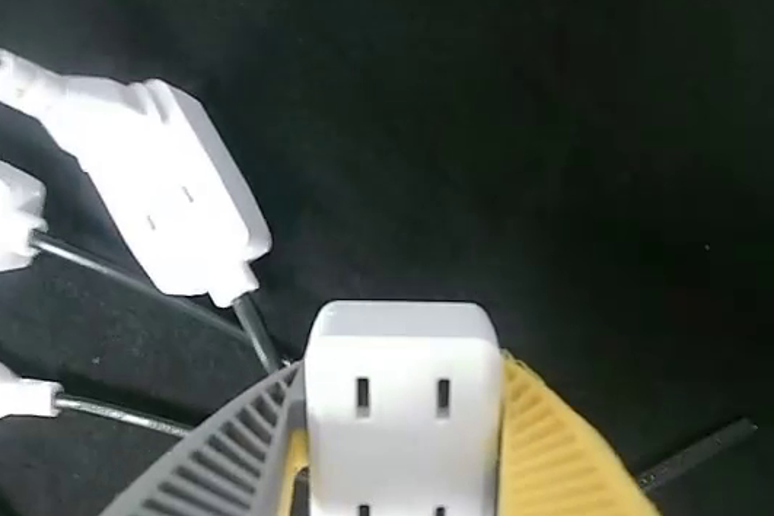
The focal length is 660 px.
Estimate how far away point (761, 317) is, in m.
0.15
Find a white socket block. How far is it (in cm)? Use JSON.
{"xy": [404, 376], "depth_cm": 10.9}
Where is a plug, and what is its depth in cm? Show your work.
Position in the image: (177, 197)
Edge pixels: (99, 192), (199, 102)
Apparent size = √((199 − 99)² + (192 − 102)²) = 135 px
Physical size ≈ 3.2 cm
Distance from the camera = focal length × physical size ÷ apparent size = 660 × 3.2 ÷ 135 = 15.6 cm
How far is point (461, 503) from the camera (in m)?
0.12
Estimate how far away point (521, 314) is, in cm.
16.7
